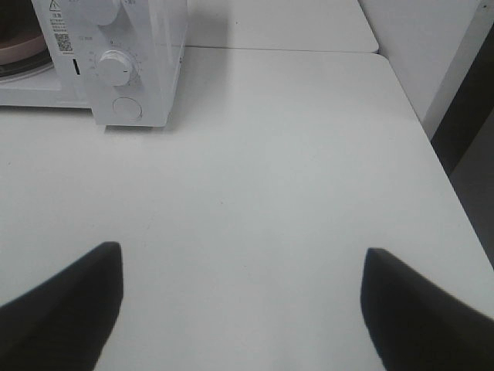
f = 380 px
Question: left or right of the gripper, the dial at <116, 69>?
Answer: left

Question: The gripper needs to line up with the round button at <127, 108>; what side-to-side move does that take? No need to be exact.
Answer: 14 centimetres to the left

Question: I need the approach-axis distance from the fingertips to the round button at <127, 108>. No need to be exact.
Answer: 39 centimetres

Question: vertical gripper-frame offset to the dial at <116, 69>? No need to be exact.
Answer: 2 centimetres up

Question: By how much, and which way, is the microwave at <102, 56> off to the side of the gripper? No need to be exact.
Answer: 16 centimetres to the left

